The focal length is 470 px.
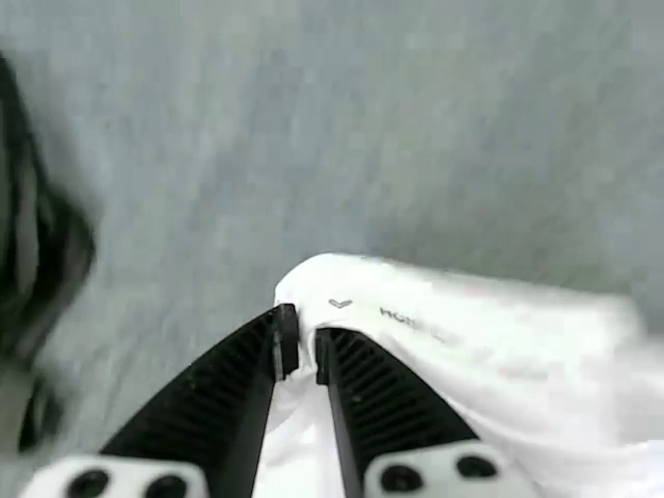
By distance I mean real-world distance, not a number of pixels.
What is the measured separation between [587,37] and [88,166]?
249 mm

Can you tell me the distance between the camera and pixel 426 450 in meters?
0.077

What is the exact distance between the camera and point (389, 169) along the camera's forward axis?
8.92 inches

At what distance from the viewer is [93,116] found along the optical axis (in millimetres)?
215

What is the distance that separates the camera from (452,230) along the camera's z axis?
0.758 ft

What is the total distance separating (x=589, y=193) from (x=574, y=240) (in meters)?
0.025

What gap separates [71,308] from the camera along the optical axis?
217 millimetres

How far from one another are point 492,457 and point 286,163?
17.0cm

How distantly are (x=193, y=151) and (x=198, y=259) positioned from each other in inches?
1.99

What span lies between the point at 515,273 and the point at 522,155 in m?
0.059

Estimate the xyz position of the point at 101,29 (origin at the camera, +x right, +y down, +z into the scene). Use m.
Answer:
(-0.098, -0.096, 0.212)

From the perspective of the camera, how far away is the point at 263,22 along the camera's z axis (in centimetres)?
21.9

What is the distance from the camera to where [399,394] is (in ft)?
0.315

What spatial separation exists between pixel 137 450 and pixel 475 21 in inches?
9.05

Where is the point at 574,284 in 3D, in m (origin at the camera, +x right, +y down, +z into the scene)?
(0.129, 0.021, 0.241)

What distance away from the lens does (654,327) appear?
249 mm

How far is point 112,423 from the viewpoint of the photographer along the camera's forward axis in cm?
22.0

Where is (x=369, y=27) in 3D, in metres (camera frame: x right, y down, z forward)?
(0.024, -0.102, 0.224)
